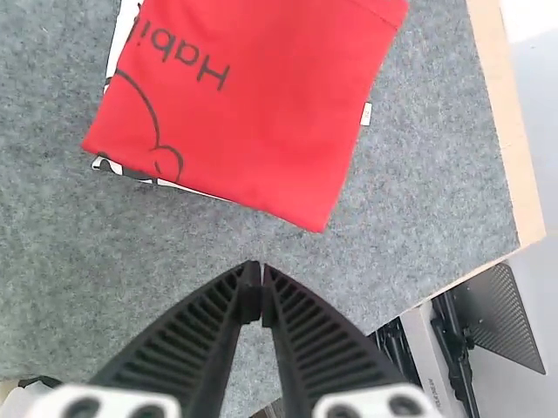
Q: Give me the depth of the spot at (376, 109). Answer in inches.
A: Around 13.0 inches.
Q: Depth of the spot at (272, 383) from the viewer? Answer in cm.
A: 28.5 centimetres.
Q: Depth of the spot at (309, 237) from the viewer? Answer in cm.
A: That's 31.7 centimetres.
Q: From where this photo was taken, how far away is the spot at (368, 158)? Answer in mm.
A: 330 millimetres.
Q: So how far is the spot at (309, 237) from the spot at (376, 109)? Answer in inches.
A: About 4.8 inches.
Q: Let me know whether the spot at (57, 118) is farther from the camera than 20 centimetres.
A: yes
